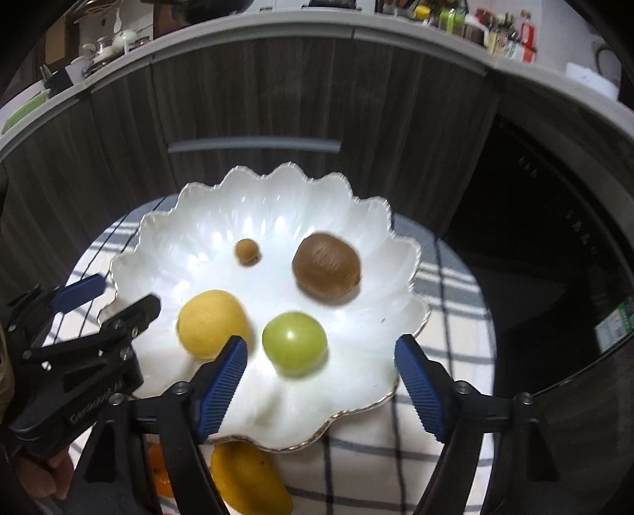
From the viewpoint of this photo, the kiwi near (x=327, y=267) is 202 millimeters away.
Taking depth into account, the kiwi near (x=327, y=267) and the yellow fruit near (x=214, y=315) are 97 millimeters apart.
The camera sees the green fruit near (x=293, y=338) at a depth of 162 millimeters.
